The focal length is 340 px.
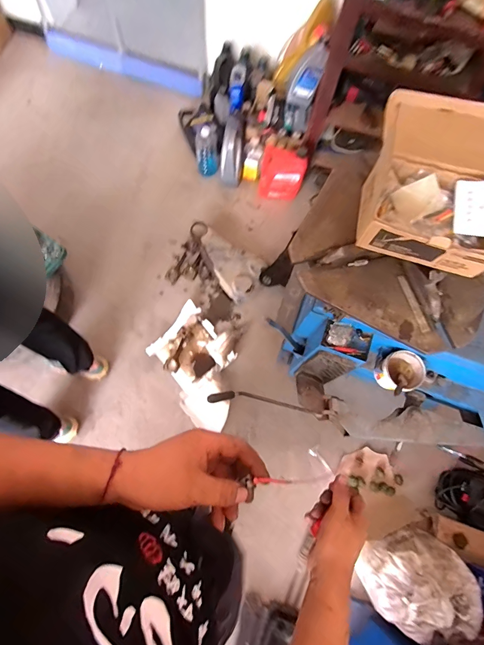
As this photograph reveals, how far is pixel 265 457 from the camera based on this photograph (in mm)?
1384

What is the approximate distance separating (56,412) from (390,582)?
137.7cm

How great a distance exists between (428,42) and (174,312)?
1421 mm

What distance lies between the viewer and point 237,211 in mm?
1756

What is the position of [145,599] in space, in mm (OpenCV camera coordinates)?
(-81, 232, 276)

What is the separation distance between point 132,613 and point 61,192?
1.82 m

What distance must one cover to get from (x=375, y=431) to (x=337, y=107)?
1.38m

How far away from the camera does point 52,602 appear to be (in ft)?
0.86

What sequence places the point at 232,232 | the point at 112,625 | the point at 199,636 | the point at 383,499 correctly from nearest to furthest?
the point at 112,625 < the point at 199,636 < the point at 383,499 < the point at 232,232

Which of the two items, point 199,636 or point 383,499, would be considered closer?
point 199,636

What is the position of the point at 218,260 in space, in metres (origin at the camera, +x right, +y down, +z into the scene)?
(-0.110, -0.286, 1.558)

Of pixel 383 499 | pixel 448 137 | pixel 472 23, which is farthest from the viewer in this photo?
pixel 383 499

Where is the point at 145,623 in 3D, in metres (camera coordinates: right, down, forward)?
(-0.076, 0.237, 0.259)

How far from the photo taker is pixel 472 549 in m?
1.26

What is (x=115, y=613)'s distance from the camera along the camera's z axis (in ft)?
0.79

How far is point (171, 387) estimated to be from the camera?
4.743 ft

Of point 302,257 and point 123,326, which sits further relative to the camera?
point 123,326

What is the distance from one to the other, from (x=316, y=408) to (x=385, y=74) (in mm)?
1291

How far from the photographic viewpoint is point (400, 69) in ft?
4.21

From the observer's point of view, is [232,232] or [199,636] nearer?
[199,636]

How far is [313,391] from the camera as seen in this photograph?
116.5cm

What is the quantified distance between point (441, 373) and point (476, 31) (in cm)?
110.0

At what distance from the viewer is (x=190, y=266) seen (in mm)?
1612
